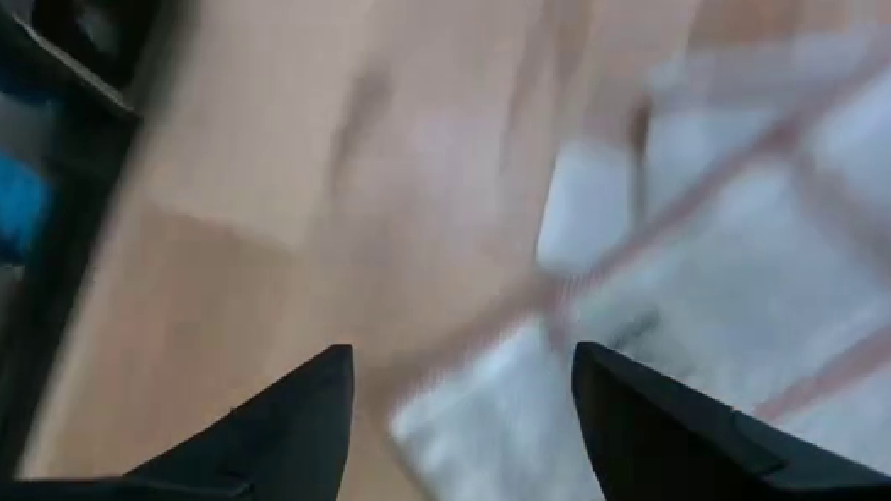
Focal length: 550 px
Estimate the gripper-frame move that brings the fingertips to the hem seen at <502, 400>.
[a] 0.5 inches right, 0.9 inches down, 1.0 inches forward
[b] 0.5 inches right, 0.9 inches up, 1.0 inches forward
Answer: a
